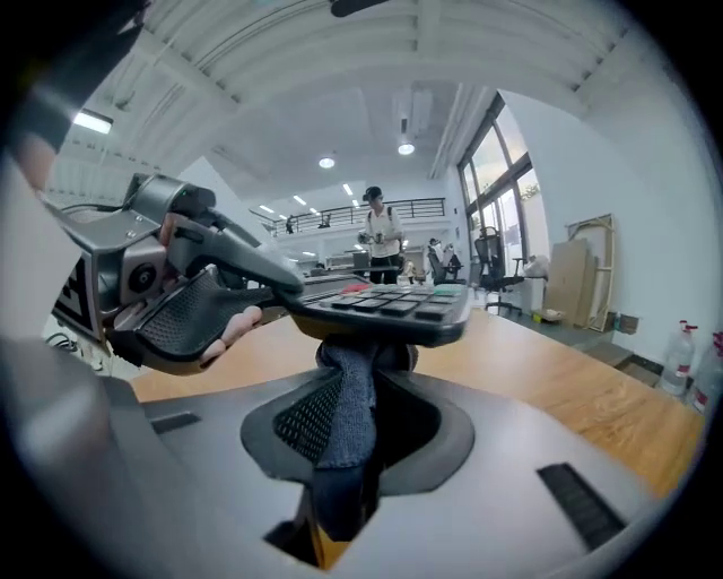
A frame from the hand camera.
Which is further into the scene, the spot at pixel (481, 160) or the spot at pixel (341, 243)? spot at pixel (341, 243)
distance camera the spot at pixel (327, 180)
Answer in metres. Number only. 6.0
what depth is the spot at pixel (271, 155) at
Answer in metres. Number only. 4.7
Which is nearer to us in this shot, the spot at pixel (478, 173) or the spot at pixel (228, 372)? spot at pixel (228, 372)
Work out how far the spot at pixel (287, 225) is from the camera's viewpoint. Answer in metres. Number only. 6.6
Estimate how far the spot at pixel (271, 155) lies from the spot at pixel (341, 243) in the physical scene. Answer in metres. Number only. 4.3
